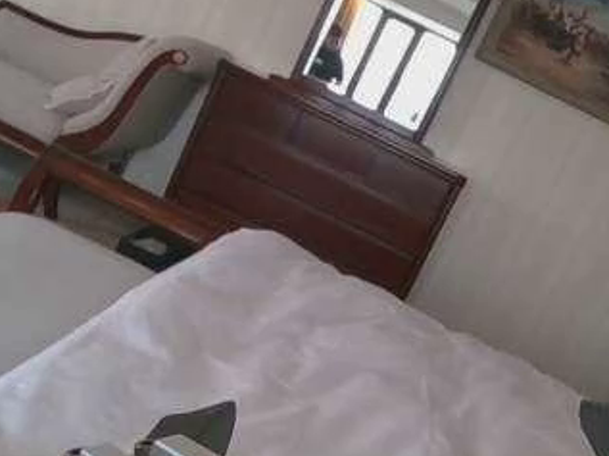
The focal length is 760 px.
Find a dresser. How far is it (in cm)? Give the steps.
Position in the image: (281, 160)
Edge pixels: (197, 123), (441, 228)
Apparent span = sqrt((441 - 197)^2 + (228 - 123)^2) = 266 px
Actual span: about 115.5 cm
Distance from the camera = focal length * actual span / apparent span = 760 * 115.5 / 266 = 330.0 cm
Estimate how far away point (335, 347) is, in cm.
129.2
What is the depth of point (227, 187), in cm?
333.4
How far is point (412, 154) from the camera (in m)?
3.24
